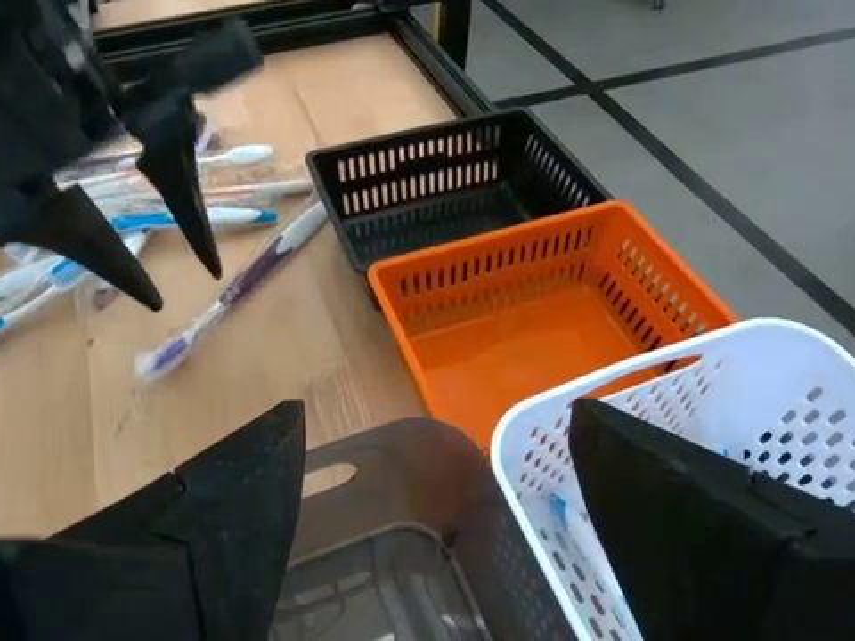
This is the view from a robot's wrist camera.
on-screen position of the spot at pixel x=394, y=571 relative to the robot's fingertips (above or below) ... below
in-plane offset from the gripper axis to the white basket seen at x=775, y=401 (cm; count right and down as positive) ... (16, 6)
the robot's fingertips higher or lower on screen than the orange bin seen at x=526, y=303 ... lower
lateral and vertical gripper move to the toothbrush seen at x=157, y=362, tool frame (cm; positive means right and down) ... (-13, 7)
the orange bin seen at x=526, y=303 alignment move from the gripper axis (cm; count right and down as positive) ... (8, 5)
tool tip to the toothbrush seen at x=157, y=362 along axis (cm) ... 19
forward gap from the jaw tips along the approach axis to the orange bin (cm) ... 23
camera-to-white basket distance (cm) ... 24
